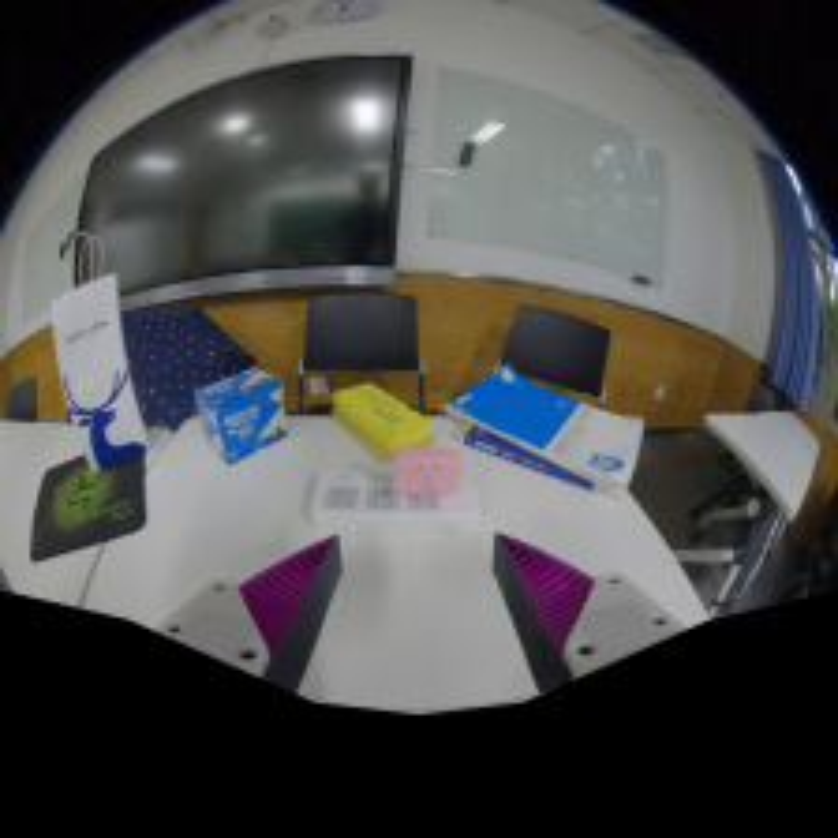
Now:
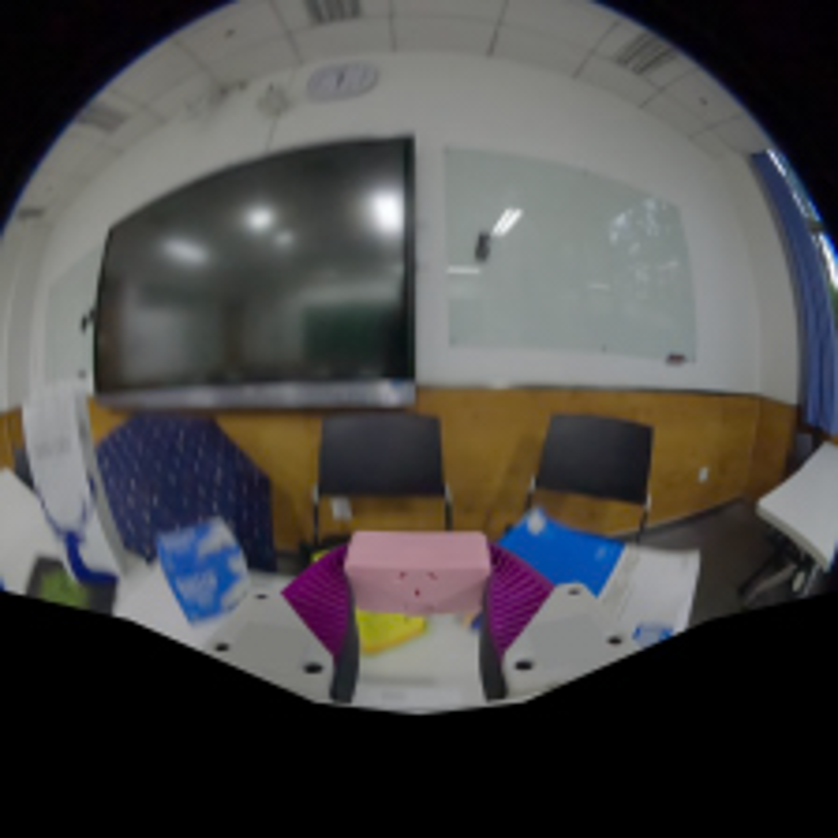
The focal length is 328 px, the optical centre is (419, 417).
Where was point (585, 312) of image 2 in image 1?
[558, 222]
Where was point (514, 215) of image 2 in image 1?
[498, 126]
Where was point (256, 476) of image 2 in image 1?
[242, 357]
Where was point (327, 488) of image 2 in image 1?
[311, 364]
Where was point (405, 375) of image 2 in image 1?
[381, 262]
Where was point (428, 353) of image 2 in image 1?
[407, 242]
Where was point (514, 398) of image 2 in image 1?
[484, 288]
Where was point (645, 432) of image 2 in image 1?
[603, 333]
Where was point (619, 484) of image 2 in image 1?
[576, 375]
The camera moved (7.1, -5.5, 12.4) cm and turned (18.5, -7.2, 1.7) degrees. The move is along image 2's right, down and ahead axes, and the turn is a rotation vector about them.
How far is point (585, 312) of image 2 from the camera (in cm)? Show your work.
Same point in image 1: (558, 222)
Lens distortion: too large to triangulate
Estimated depth ≈ 130.7 cm
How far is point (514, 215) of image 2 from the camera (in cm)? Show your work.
Same point in image 1: (498, 126)
Lens distortion: too large to triangulate
Estimated depth ≈ 119.9 cm
